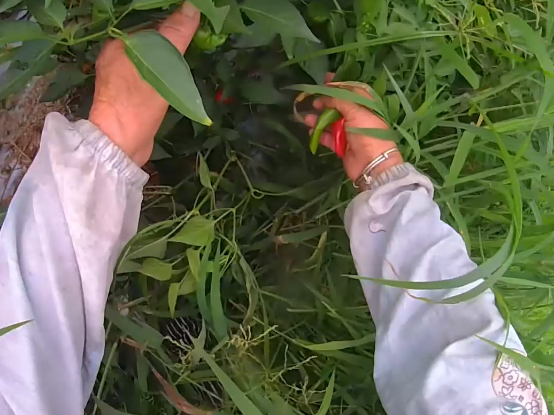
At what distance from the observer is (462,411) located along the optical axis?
0.155 metres

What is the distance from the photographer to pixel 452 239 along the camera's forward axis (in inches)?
10.33

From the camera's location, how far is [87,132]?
16.4cm

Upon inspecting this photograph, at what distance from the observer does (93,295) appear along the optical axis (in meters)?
0.161

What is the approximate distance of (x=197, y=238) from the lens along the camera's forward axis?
0.344 meters

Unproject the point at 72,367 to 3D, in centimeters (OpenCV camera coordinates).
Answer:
(-11.0, 8.7, 13.6)

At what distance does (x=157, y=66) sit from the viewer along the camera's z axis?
6.03 inches

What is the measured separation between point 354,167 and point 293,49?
13.7 cm

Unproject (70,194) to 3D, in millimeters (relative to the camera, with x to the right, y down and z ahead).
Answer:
(-107, -6, 146)

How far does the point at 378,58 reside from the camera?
15.39 inches

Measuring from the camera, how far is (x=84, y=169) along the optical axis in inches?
6.06

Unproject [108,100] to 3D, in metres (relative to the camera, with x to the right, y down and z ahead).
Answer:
(-0.101, -0.064, 0.171)

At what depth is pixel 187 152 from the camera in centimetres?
46.0
